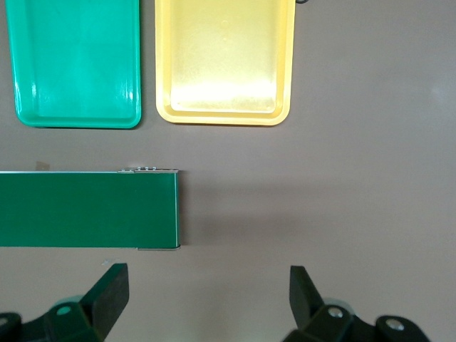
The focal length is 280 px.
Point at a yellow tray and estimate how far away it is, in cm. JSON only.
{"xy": [224, 50], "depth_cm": 55.3}
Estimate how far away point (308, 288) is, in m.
0.122
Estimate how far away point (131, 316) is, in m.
0.639
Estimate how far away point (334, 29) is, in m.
0.548
